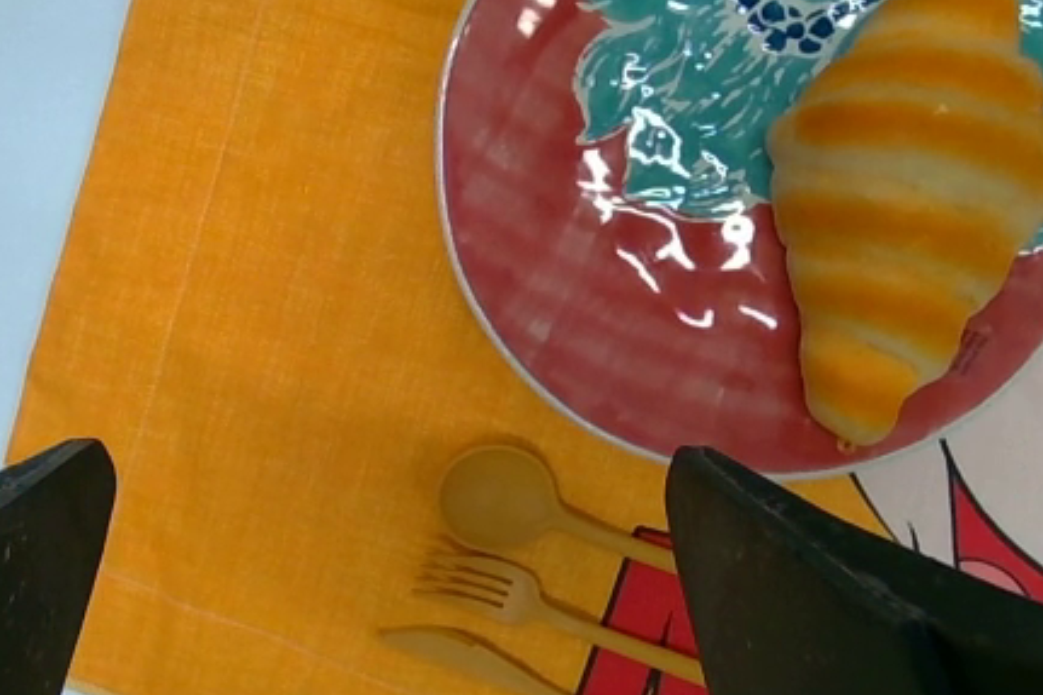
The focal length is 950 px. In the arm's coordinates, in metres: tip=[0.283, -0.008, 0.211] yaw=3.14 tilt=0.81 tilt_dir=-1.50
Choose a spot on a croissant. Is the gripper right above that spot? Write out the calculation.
Croissant: at (920, 146)
Where the gripper would land: (450, 362)
Gap right in the image ≈ 0.135 m
Gap up in the image ≈ 0.067 m
Image right, in the arm's axes = (cos(yaw), sin(yaw)) = (cos(3.14), sin(3.14)) = (-1.000, 0.002)
Image up, in the arm's axes = (-sin(yaw), cos(yaw)) = (-0.002, -1.000)
Move = gap right · image right + gap up · image up = 0.135 · (-1.000, 0.002) + 0.067 · (-0.002, -1.000) = (-0.135, -0.067) m
Target = tip + move = (0.283, -0.008) + (-0.135, -0.067) = (0.148, -0.075) m
Length of the move = √((-0.135)² + (-0.067)²) = 0.151 m
Lined up (within 0.02 m)? 0.151 ≥ 0.02, so no
